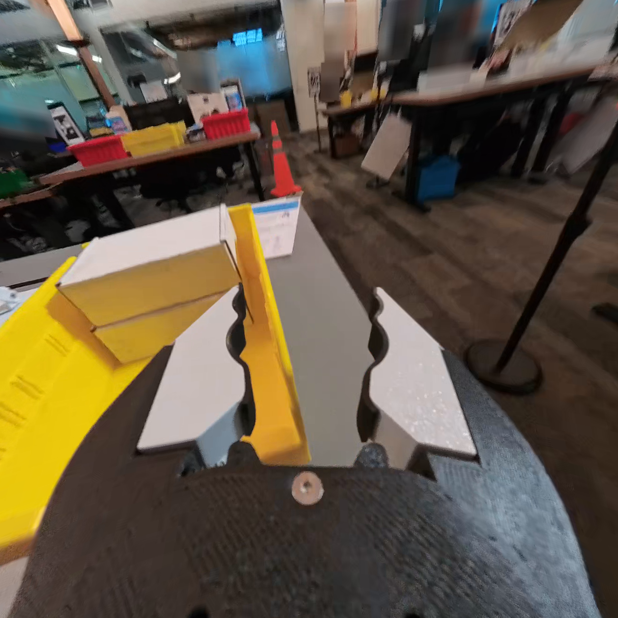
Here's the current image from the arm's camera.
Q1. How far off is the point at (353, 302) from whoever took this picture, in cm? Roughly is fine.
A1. approximately 32 centimetres

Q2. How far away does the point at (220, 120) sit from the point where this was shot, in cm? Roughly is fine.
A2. approximately 145 centimetres

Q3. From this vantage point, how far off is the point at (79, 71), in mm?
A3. approximately 4534 millimetres

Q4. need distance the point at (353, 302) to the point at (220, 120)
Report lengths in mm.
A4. approximately 1636 millimetres

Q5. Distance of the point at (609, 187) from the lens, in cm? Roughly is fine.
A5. approximately 198 centimetres

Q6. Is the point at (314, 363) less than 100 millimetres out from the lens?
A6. nope

